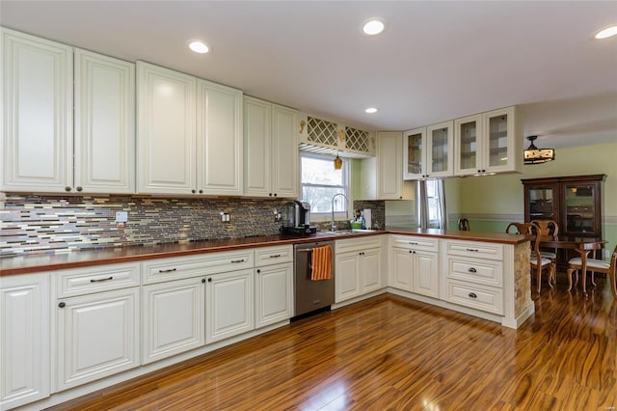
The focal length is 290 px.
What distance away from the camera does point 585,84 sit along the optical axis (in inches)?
106

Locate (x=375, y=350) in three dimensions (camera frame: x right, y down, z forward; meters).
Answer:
(0.56, 1.21, 2.42)

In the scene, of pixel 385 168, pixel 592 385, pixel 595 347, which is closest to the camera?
pixel 592 385

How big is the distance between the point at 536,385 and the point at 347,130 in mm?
3225

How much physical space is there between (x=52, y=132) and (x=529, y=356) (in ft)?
12.8

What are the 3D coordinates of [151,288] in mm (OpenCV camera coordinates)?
(-1126, 599, 2084)

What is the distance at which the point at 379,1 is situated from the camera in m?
1.61

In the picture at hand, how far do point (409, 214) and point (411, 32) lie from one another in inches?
144

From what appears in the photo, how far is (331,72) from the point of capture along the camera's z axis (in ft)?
8.14

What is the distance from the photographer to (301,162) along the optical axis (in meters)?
3.87

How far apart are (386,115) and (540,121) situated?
210cm

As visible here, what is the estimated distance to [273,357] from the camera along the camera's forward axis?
233cm

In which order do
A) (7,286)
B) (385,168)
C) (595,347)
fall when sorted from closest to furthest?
(7,286)
(595,347)
(385,168)

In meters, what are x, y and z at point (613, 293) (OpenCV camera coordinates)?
(3.91, 1.13, 3.72)

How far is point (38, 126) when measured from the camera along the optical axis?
1.93m

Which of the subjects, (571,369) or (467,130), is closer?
(571,369)

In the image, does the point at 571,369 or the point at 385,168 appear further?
the point at 385,168

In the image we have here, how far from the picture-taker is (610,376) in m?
2.03

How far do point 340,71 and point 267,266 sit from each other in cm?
185

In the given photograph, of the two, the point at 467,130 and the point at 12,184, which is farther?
the point at 467,130

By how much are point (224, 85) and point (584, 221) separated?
21.0 feet

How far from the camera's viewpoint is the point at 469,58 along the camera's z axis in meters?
2.23

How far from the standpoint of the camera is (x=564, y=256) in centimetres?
531
